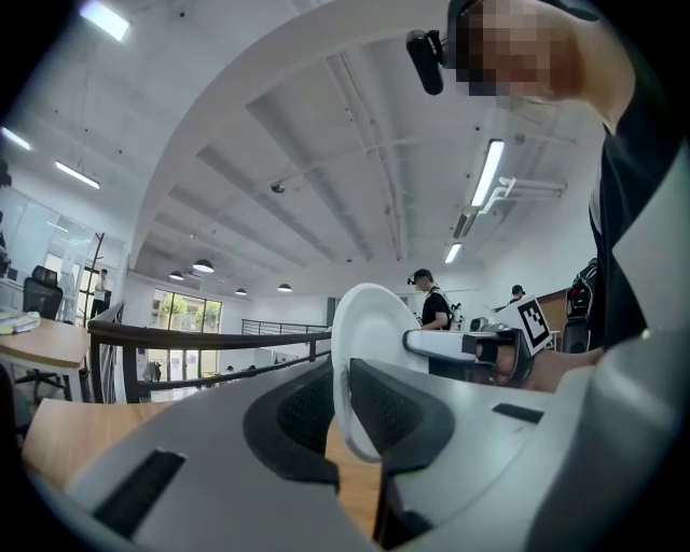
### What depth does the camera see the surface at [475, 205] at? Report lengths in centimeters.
About 217.1 cm.

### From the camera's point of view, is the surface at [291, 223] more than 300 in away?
No.

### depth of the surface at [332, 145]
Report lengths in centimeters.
About 219.9 cm.

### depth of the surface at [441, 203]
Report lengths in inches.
About 123.1 in.

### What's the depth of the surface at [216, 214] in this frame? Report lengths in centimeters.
About 363.5 cm.

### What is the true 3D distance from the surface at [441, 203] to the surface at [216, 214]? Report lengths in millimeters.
About 5696 mm.

